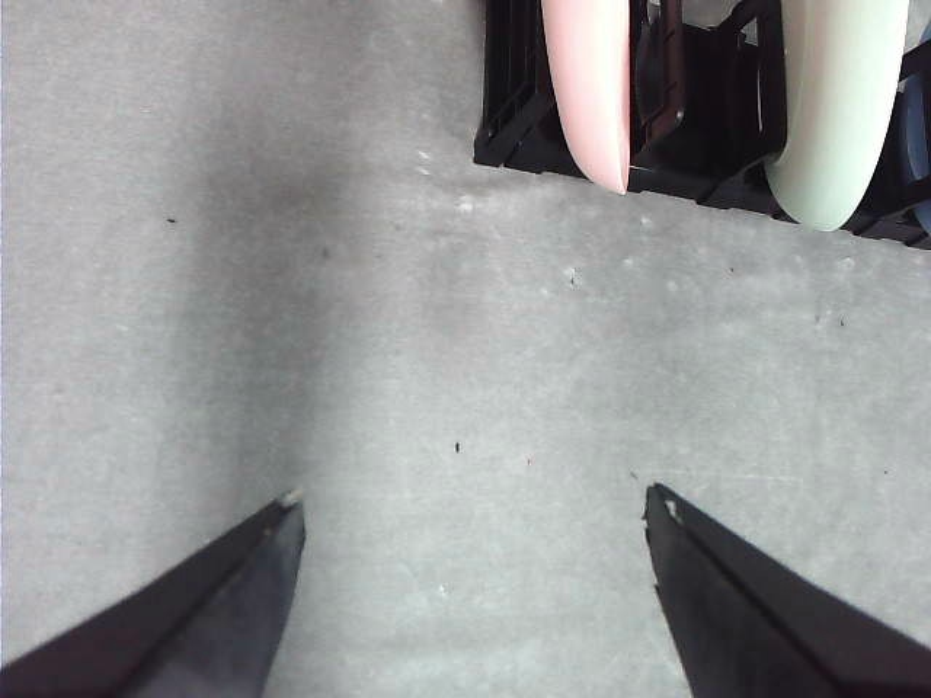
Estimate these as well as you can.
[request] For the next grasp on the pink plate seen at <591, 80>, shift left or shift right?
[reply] right
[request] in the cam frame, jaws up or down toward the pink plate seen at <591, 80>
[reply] up
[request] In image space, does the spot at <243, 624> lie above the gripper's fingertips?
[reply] no
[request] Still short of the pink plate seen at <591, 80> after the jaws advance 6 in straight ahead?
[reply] yes
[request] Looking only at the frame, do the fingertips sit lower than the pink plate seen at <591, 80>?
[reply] yes
